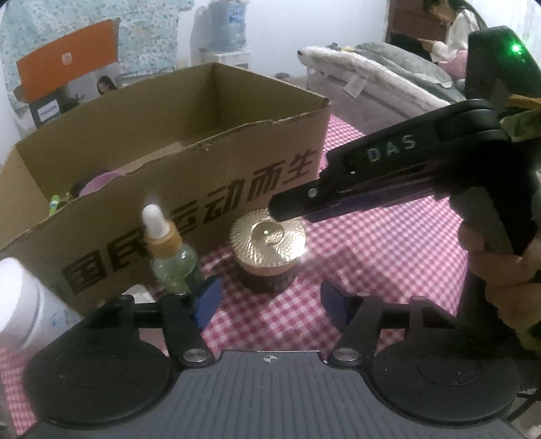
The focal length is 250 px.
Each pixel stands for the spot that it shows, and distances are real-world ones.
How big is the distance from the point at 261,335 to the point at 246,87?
26.3 cm

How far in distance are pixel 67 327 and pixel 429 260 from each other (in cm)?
30.0

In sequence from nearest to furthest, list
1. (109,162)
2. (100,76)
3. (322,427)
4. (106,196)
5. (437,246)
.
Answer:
(322,427), (106,196), (437,246), (109,162), (100,76)

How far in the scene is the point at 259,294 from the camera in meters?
0.19

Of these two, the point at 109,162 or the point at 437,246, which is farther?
the point at 109,162

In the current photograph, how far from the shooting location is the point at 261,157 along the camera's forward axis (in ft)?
0.60

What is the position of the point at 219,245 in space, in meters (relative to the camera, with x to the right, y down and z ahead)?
(-0.046, 0.020, 0.224)

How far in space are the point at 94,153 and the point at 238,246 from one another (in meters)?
0.25

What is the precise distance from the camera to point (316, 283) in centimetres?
20.0

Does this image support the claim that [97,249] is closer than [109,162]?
Yes

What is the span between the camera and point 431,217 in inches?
10.08

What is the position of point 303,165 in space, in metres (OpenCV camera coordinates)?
(0.029, -0.052, 0.224)

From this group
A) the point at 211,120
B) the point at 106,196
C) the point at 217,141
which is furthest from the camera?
the point at 211,120

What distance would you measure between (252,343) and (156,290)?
0.09 meters

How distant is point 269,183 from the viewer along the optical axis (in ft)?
0.69

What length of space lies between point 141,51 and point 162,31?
186 millimetres

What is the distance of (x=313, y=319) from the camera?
7.07 inches

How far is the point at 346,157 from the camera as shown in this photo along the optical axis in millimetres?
103

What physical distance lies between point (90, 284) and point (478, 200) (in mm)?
232

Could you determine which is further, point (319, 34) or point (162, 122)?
point (319, 34)

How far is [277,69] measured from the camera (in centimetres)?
187.5

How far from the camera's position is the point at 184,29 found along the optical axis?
127.5 cm

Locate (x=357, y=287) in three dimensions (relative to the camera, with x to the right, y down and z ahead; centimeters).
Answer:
(7.2, 5.4, 19.8)
